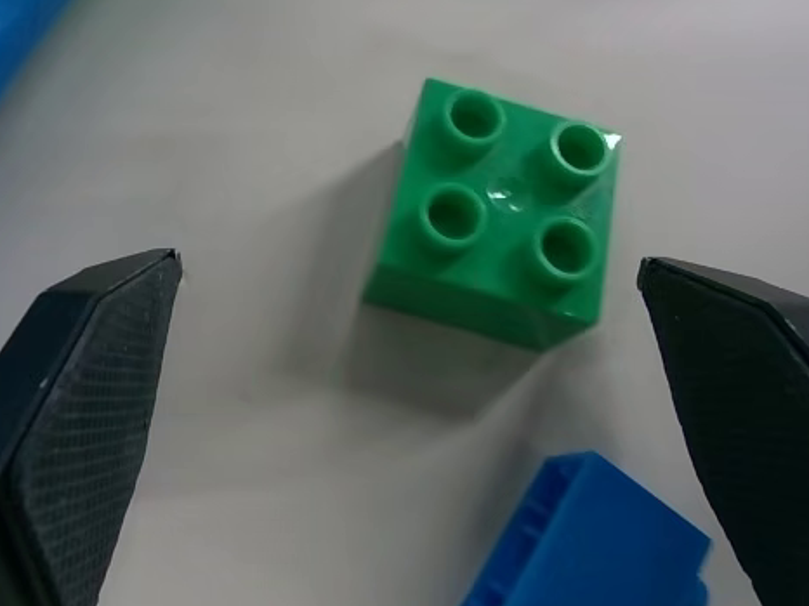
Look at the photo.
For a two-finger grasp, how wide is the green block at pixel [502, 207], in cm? 3 centimeters
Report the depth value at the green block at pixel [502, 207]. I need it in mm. Maybe 103 millimeters.
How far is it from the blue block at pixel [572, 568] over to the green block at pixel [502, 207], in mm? Roughly 51 millimeters.
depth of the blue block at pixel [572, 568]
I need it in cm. Somewhere near 9 centimeters.
